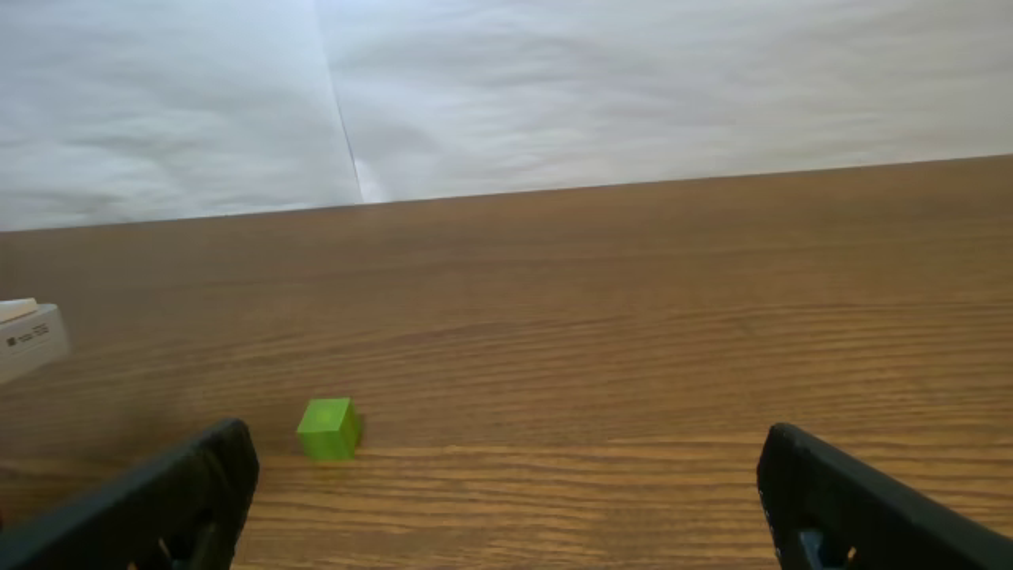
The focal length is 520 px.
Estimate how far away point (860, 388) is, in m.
0.322
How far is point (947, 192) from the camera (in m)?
0.525
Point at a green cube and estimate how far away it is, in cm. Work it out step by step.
Position in the image: (328, 429)
Edge pixels: (298, 429), (360, 429)
Span in the image = 360 - 298 = 62 px
Physical span ≈ 3.6 cm
Distance from the camera = focal length × physical span / span in the image = 520 × 3.6 / 62 = 30.2 cm
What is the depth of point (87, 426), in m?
0.364
